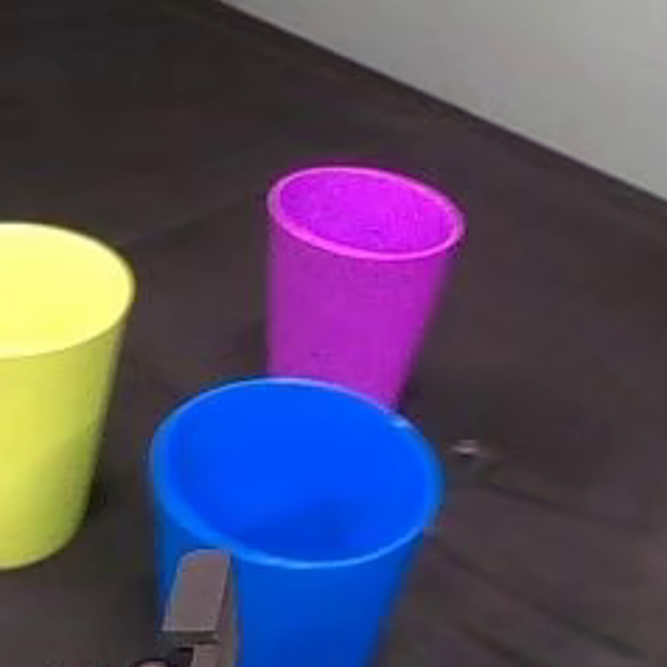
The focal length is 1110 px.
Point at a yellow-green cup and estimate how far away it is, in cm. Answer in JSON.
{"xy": [1, 312], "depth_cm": 31.7}
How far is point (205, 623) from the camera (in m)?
0.16
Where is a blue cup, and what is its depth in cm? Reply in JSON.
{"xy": [306, 480], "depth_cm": 28.6}
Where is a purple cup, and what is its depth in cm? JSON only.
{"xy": [326, 312], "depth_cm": 35.1}
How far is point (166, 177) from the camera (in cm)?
54.1
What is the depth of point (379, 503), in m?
0.28
